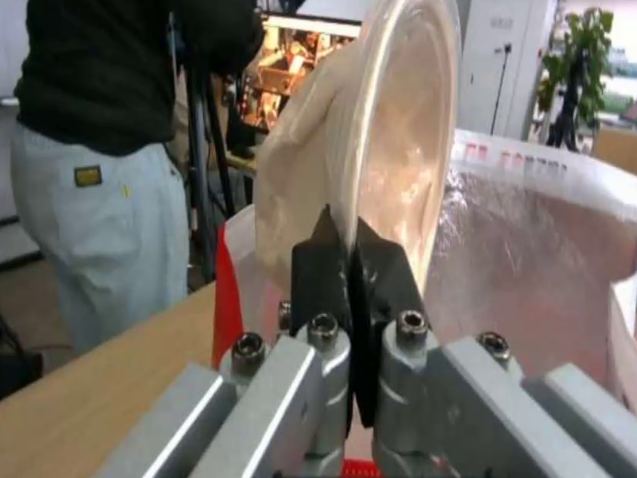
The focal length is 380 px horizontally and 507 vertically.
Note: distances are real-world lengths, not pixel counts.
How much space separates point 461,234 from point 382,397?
322 millimetres

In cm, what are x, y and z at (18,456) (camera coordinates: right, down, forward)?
(-35.4, 19.2, 42.5)

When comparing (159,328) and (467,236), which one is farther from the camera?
(159,328)

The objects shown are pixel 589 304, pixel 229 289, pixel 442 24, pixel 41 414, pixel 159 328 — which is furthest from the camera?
pixel 159 328

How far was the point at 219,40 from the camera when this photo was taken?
2.808 feet

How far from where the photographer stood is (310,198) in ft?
0.563

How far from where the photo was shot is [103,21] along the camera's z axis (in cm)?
76.2

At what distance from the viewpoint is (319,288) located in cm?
11.0

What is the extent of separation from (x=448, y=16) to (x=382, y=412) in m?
0.135

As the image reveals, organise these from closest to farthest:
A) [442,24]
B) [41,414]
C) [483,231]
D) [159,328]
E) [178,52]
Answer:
[442,24]
[483,231]
[41,414]
[159,328]
[178,52]

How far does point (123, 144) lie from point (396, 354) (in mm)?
891

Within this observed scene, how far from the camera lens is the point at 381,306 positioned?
4.19 inches

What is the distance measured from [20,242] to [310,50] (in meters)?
2.115

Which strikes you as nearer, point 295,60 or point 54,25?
point 54,25

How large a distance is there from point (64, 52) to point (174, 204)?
0.347m

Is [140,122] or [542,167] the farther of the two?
[140,122]

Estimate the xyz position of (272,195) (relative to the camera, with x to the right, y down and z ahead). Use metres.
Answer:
(-0.022, -0.016, 0.181)

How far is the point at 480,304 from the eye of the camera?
0.366 meters

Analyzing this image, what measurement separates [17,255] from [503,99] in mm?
4855

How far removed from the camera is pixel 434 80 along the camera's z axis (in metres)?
0.188

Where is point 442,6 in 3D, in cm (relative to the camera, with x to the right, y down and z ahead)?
(5.4, -7.5, 16.1)

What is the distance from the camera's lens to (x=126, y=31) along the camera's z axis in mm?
794

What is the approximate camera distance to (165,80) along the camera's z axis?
0.904 metres
